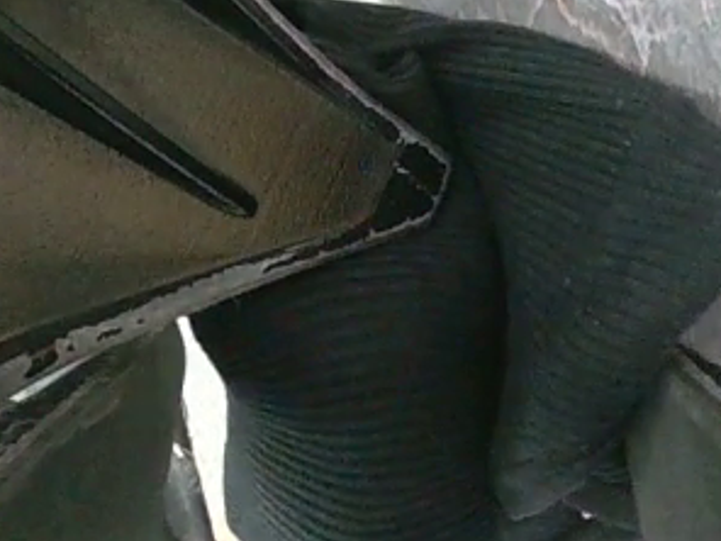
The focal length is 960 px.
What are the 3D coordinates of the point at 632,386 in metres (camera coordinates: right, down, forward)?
(0.038, 0.016, 0.132)

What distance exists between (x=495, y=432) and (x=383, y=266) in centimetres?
3.1

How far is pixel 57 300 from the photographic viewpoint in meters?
0.115

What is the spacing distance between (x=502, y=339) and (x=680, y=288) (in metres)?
0.031

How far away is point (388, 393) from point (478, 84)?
0.154 ft

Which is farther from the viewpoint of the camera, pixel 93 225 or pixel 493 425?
pixel 493 425

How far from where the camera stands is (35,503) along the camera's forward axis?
0.095m

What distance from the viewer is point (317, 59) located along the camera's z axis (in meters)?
0.130

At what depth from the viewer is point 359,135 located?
0.456 ft

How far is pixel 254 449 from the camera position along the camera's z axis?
0.152 metres

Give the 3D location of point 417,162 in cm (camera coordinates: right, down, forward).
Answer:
(0.9, -1.6, 14.3)

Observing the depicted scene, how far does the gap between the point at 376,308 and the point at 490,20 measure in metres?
0.047

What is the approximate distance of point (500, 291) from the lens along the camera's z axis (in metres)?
0.145

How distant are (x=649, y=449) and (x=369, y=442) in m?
0.040

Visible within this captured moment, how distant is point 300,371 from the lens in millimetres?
142

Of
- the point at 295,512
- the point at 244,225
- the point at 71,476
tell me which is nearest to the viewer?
the point at 71,476

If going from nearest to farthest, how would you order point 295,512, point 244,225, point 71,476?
1. point 71,476
2. point 244,225
3. point 295,512

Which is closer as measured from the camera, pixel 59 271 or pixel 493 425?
pixel 59 271

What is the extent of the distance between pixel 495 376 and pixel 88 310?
0.204 feet

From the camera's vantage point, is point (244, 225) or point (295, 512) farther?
point (295, 512)

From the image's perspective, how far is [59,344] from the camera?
11.0cm

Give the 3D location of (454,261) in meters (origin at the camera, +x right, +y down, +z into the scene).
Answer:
(0.014, -0.001, 0.143)

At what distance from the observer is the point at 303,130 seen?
13.4cm
